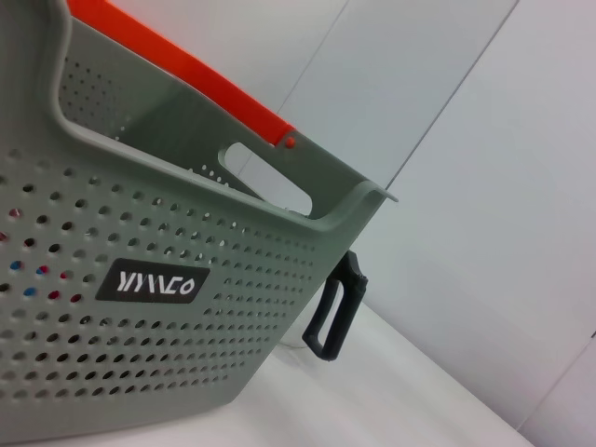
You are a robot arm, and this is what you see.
- Suppose the black handle was accidentally set down in the orange strip's spot. To return it, should it go left or right in this view?
- Right
- If crop_x is updated from the black handle's center x to the orange strip's center x, does the crop move toward the right or left?
- Left
